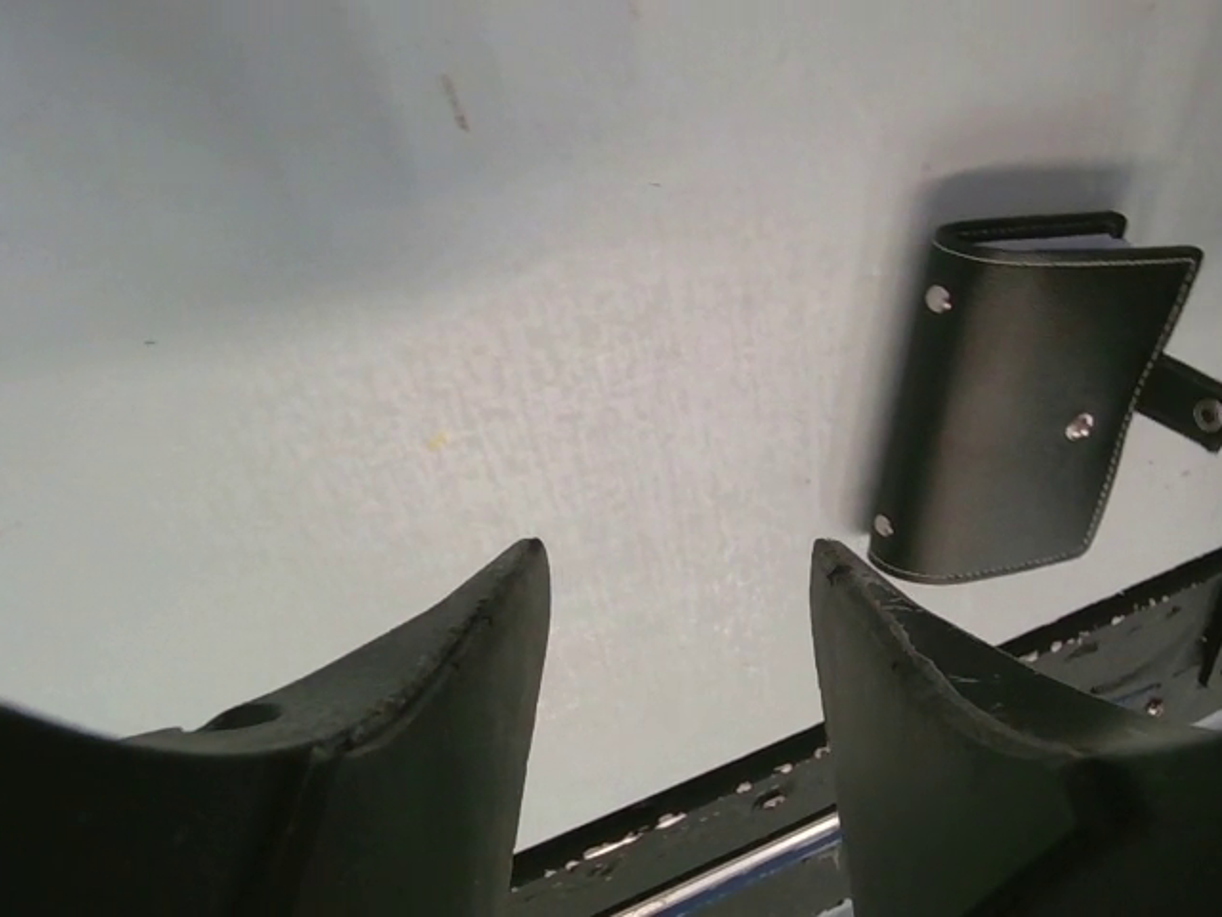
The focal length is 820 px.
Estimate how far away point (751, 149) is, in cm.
18.7
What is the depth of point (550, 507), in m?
0.22
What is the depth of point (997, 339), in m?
0.21
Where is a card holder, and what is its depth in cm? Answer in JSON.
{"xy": [1037, 363], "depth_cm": 22.0}
